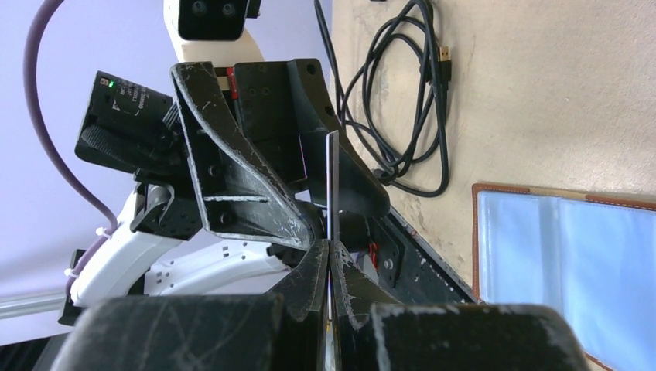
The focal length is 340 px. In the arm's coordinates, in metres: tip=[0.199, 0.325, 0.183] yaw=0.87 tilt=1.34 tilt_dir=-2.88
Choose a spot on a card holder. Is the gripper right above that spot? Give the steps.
Card holder: pixel (563, 251)
Spot straight below the gripper: (592, 218)
Offset right in the picture ≈ -0.016 m
Offset up in the picture ≈ -0.028 m
Picture right, in the arm's axes = (cos(yaw), sin(yaw)) = (cos(0.87), sin(0.87)) = (0.645, 0.764)
Picture up, in the arm's axes = (-sin(yaw), cos(yaw)) = (-0.764, 0.645)
Move = offset right × picture right + offset up × picture up = -0.016 × (0.645, 0.764) + (-0.028) × (-0.764, 0.645) = (0.011, -0.030) m
Goal = tip + move = (0.199, 0.325) + (0.011, -0.030) = (0.210, 0.295) m
Length of the move = √(0.011² + (-0.030)²) = 0.032 m
Lined up (within 0.02 m)? 0.032 ≥ 0.02, so no
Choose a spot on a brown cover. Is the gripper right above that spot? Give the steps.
Brown cover: pixel (479, 187)
Spot straight below the gripper: (592, 218)
Offset right in the picture ≈ -0.101 m
Offset up in the picture ≈ -0.004 m
Picture right, in the arm's axes = (cos(yaw), sin(yaw)) = (cos(0.87), sin(0.87)) = (0.645, 0.764)
Picture up, in the arm's axes = (-sin(yaw), cos(yaw)) = (-0.764, 0.645)
Move = offset right × picture right + offset up × picture up = -0.101 × (0.645, 0.764) + (-0.004) × (-0.764, 0.645) = (-0.062, -0.080) m
Goal = tip + move = (0.199, 0.325) + (-0.062, -0.080) = (0.137, 0.245) m
Length of the move = √((-0.062)² + (-0.080)²) = 0.101 m
Lined up (within 0.02 m)? 0.101 ≥ 0.02, so no
